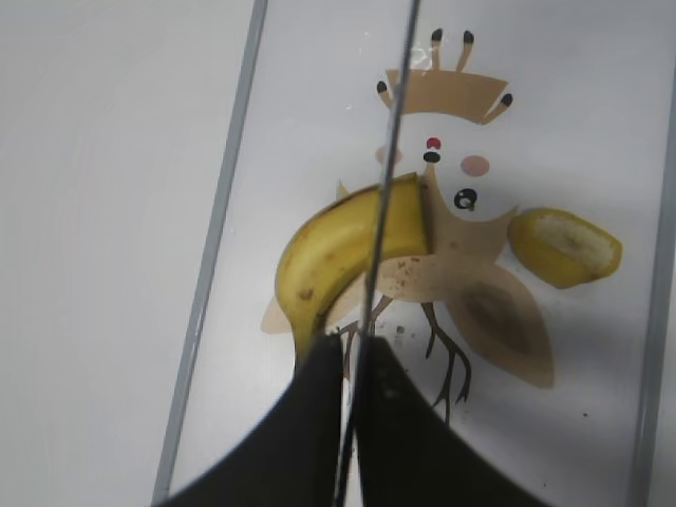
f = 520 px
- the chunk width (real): 3.3 cm.
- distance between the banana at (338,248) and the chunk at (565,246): 9.8 cm.
